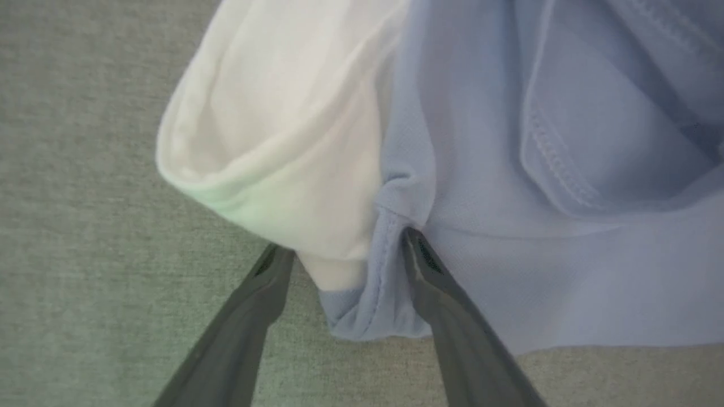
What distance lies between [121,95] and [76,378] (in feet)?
0.309

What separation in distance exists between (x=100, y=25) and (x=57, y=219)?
6.4cm

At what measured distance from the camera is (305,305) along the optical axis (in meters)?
0.097

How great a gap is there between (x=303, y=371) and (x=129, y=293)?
63 millimetres

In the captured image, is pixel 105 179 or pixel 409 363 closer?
pixel 105 179

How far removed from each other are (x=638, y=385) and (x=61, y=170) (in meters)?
0.260

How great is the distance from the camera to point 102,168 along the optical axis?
85 millimetres

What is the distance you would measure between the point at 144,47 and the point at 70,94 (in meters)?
0.027

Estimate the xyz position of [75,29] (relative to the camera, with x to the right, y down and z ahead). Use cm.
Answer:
(-9.2, -5.5, 8.4)

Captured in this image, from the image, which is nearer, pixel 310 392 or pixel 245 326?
pixel 245 326

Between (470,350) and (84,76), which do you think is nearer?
(470,350)

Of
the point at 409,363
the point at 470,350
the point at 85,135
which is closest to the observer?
the point at 470,350

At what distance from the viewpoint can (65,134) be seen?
0.083 meters

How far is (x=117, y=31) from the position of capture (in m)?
0.086

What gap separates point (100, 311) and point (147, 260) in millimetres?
22

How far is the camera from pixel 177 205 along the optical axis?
8.9cm

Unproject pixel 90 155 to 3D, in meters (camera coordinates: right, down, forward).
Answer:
(-0.085, -0.013, 0.085)

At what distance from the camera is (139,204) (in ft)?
0.287

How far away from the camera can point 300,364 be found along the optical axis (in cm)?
9.9

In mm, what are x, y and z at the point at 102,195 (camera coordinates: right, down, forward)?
(-81, -1, 85)

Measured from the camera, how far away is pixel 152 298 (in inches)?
3.48

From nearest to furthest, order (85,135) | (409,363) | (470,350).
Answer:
1. (470,350)
2. (85,135)
3. (409,363)

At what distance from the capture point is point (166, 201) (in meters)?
0.089
